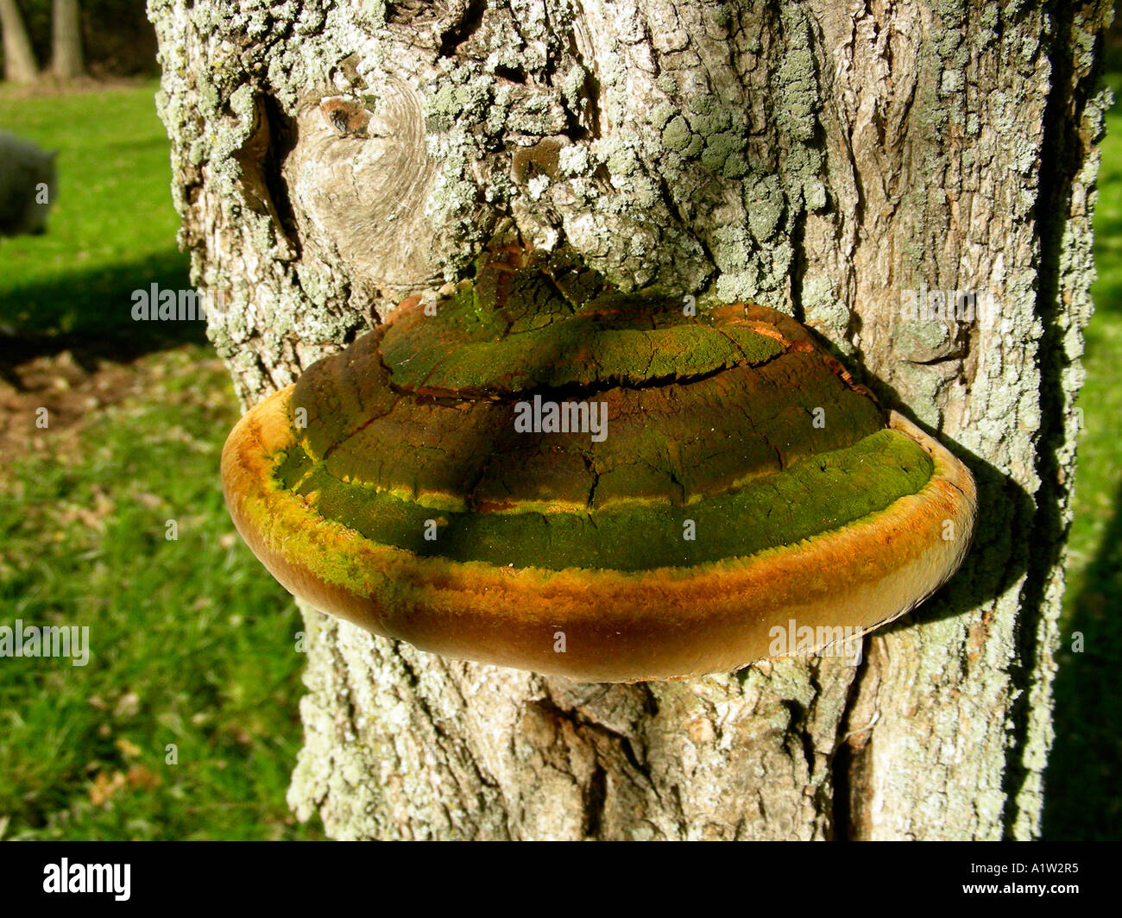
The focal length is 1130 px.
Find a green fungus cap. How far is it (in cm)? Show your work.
Location: (576, 468)
Endpoints: (223, 474), (958, 468)
Span in the image = sqrt((958 - 223)^2 + (474 - 468)^2) = 735 px
True span ≈ 24.5 cm
Depth = focal length * true span / span in the image = 1130 * 24.5 / 735 = 37.7 cm
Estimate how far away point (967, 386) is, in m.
0.466
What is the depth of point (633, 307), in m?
0.431
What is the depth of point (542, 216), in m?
0.438
